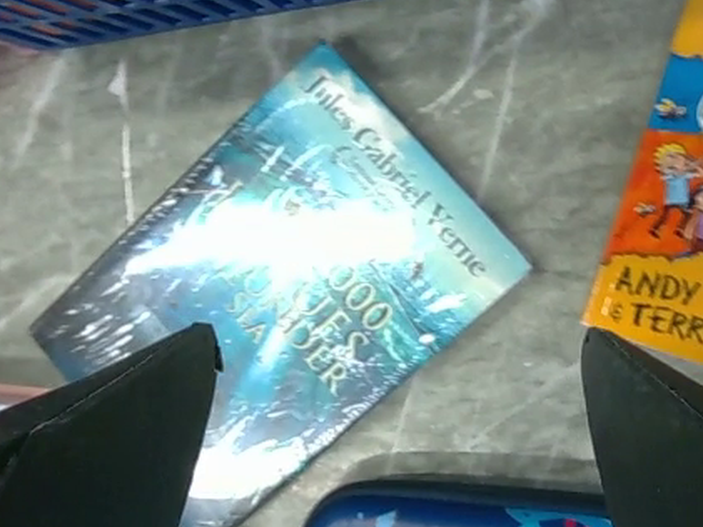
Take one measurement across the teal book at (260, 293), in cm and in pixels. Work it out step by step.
True size ≈ 14.9 cm
Endpoints: (166, 191), (367, 410)
Size in the image = √((367 - 166)² + (410 - 191)²) = 297 px
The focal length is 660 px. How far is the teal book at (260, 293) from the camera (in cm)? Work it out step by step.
Depth = focal length × true size / size in the image = 660 × 14.9 / 297 = 33.1 cm
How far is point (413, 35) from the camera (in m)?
0.337
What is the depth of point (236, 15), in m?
0.344
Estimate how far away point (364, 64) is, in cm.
34.1
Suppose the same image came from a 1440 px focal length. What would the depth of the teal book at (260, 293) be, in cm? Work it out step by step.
Depth = focal length × true size / size in the image = 1440 × 14.9 / 297 = 72.2 cm
